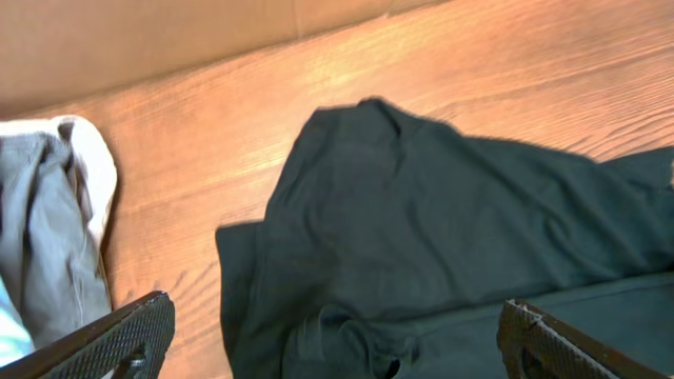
> I need to know whether the black garment at column 429, row 222 is less than 20 cm from the hand's fingertips. Write 1 for yes and 0 for no.
0
> Robot, how far forward along the gripper's pointing direction is the grey garment at column 55, row 283 from your fingertips? [centimetres]
17 cm
> How far apart sideways are the gripper tips and the grey garment at column 55, row 283, and in what direction? [centimetres]
26 cm left
